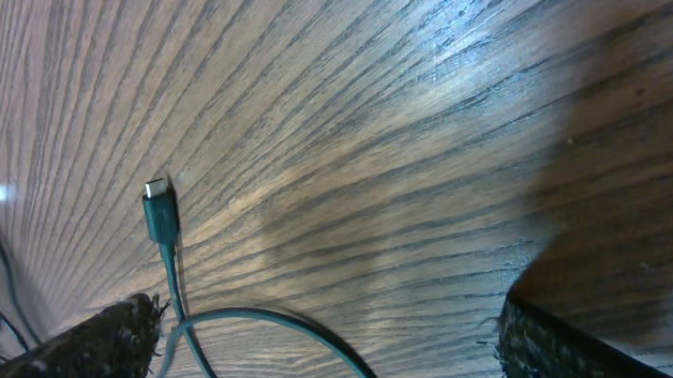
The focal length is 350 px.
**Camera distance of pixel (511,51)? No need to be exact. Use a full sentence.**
The z-distance from the camera to pixel (511,51) is 0.07 m.

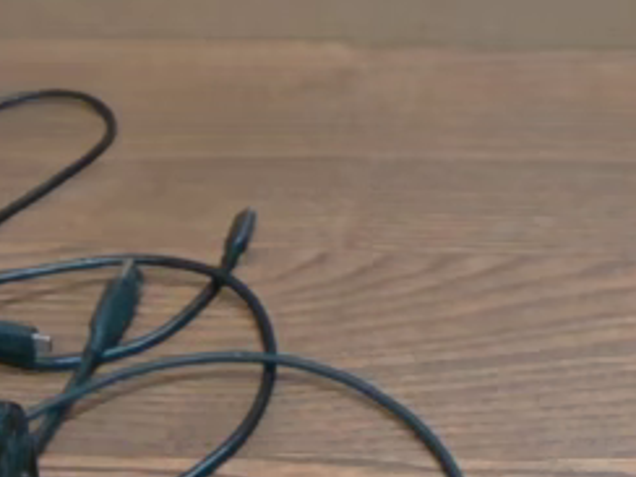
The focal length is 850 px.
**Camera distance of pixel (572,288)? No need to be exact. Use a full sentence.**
The z-distance from the camera to pixel (572,288) is 0.37 m.

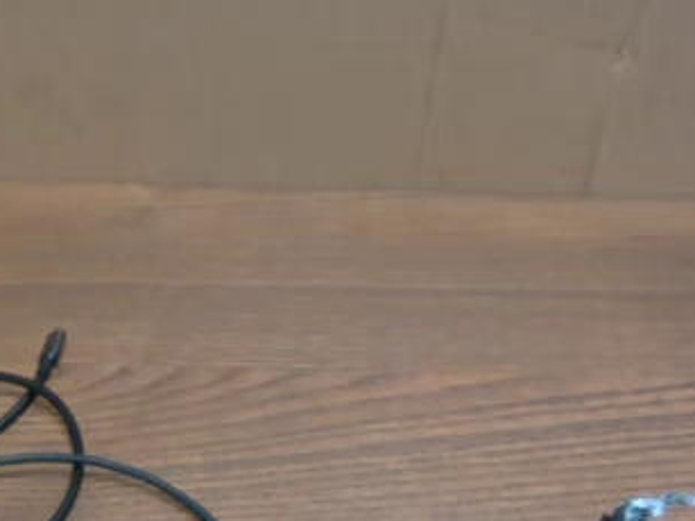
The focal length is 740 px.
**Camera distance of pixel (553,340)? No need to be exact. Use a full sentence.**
The z-distance from the camera to pixel (553,340) is 0.46 m.

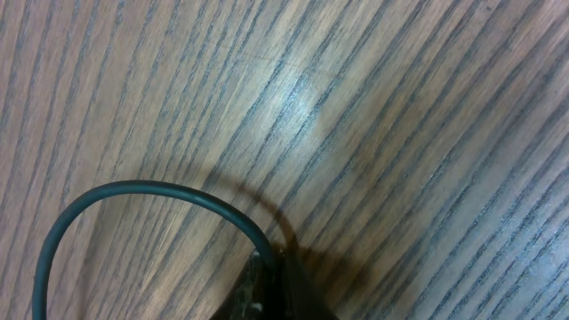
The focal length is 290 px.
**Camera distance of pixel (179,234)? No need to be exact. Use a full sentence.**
The z-distance from the camera to pixel (179,234) is 0.11 m.

